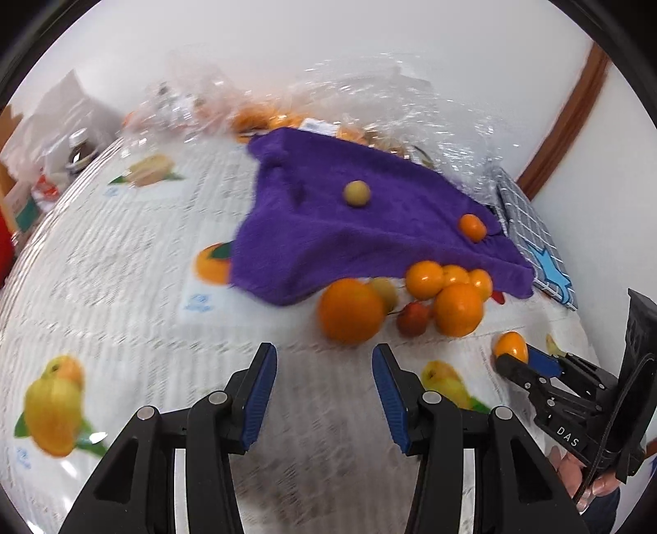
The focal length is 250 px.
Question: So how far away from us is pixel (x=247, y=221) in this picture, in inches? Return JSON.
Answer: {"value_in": 6.8}

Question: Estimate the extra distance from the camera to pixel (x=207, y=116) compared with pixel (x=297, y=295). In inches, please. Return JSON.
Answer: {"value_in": 3.2}

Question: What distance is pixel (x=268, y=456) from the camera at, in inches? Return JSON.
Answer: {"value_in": 3.9}

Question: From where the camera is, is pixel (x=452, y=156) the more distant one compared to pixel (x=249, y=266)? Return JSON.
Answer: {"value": true}

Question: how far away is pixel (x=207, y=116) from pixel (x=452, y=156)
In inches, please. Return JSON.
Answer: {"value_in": 15.8}

